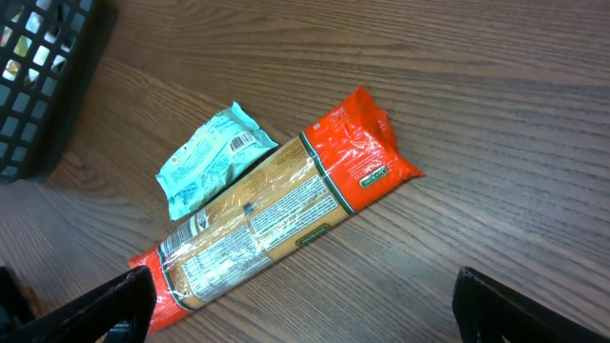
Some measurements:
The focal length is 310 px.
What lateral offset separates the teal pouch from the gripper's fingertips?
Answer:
Left 7cm
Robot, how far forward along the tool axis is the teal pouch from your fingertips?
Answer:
22cm
